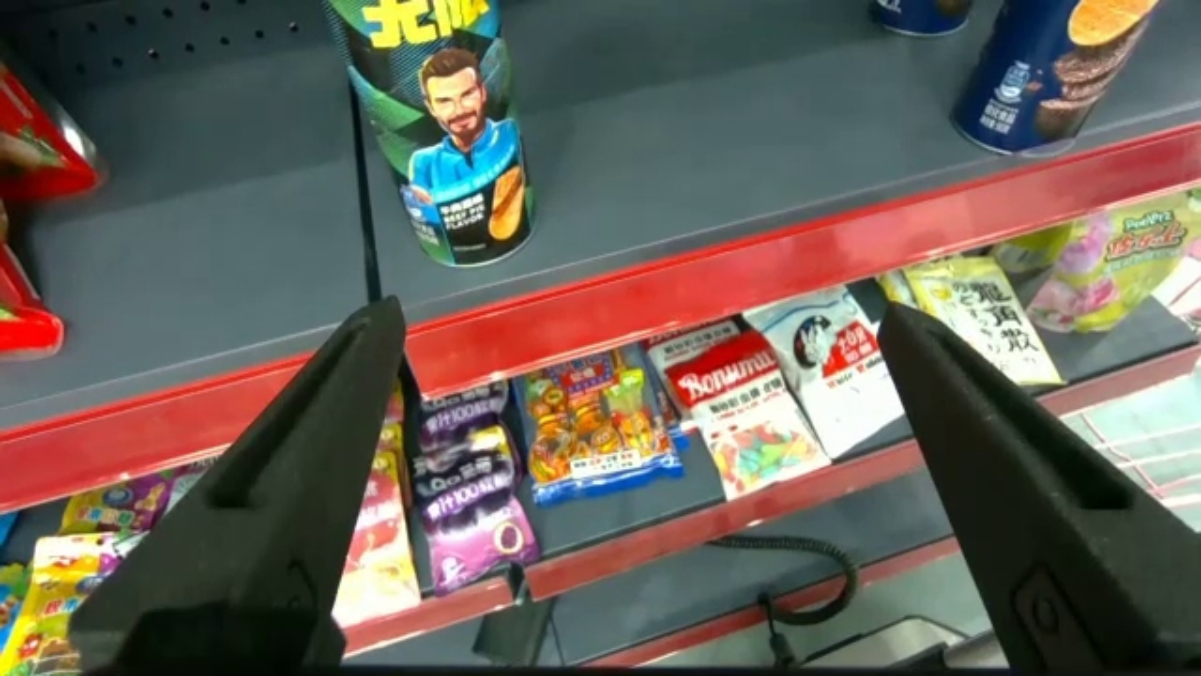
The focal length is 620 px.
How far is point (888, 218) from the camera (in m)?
0.325
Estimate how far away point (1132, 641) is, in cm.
6.6
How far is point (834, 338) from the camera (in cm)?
71.0
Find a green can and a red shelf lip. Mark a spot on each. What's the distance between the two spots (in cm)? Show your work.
Green can: at (441, 130), depth ≈ 24.7 cm
Red shelf lip: at (620, 308), depth ≈ 30.9 cm
Gap in the image plane ≈ 10.0 cm
Depth gap = 30.9 − 24.7 = 6.2 cm
Straight-line distance = √(gap in the image plane² + depth gap²) = √(10.0² + 6.2²) = 11.8 cm
